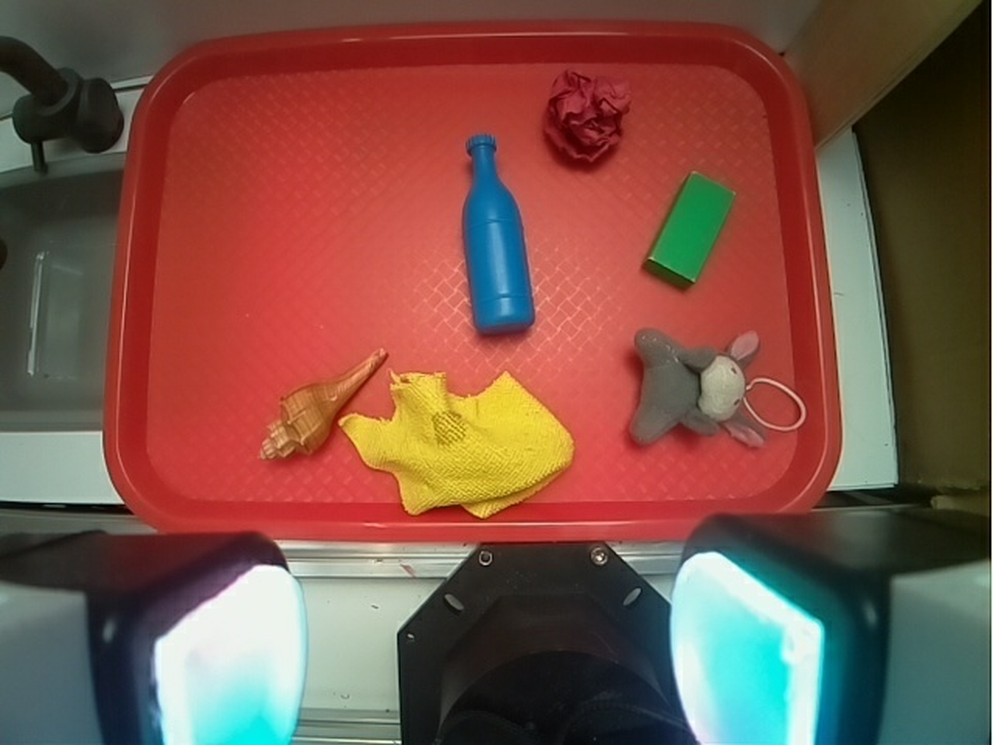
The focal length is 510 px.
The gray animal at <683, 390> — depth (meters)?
0.263 meters

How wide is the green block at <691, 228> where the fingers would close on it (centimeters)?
3.1 centimeters

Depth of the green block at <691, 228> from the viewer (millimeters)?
285 millimeters

